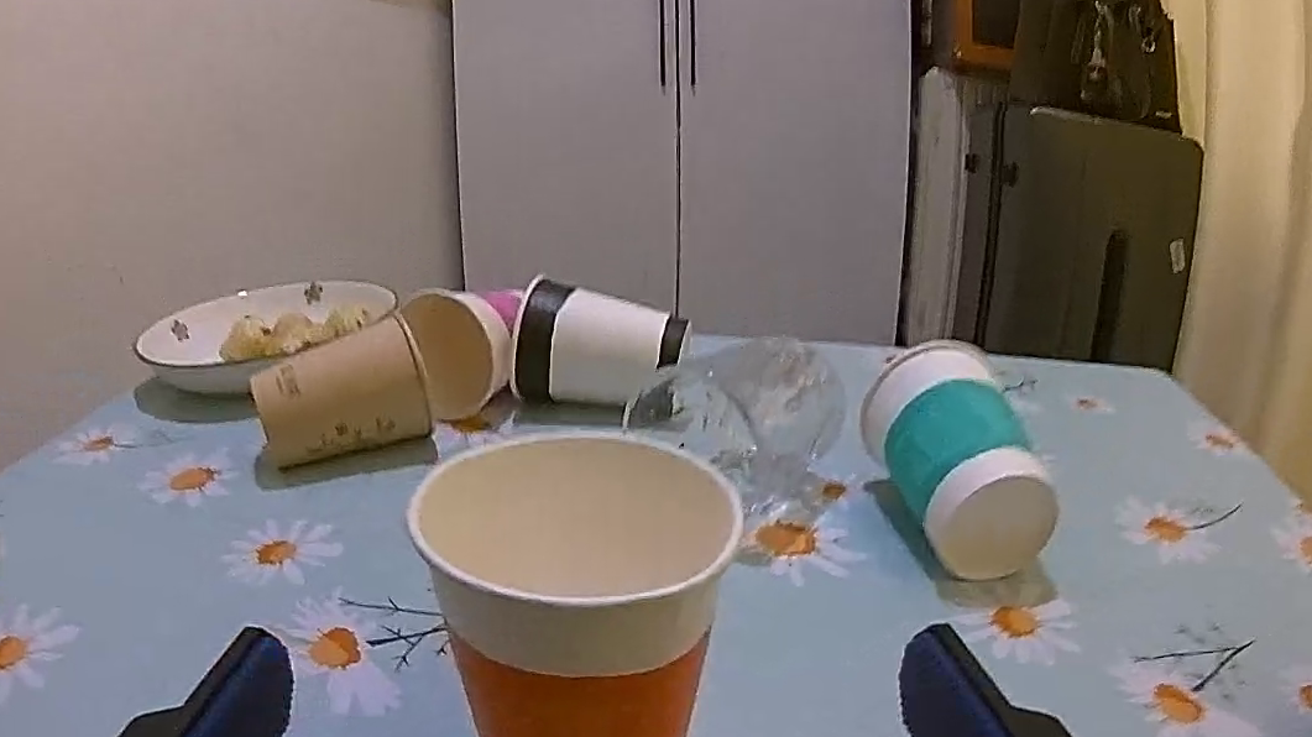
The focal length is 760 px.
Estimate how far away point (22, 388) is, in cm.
63.4
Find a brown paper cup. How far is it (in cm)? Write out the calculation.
Position in the image: (355, 391)
Edge pixels: (324, 343), (358, 449)
Size in the image = √((358 − 324)² + (449 − 343)²) = 111 px
Actual size ≈ 5.8 cm
Depth = focal length × actual size ÷ size in the image = 760 × 5.8 ÷ 111 = 39.7 cm
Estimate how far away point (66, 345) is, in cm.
69.4
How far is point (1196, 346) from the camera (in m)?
0.963
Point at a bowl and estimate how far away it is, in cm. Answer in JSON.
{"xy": [183, 340], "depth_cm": 54.7}
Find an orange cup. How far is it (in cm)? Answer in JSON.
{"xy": [575, 558], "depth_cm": 20.1}
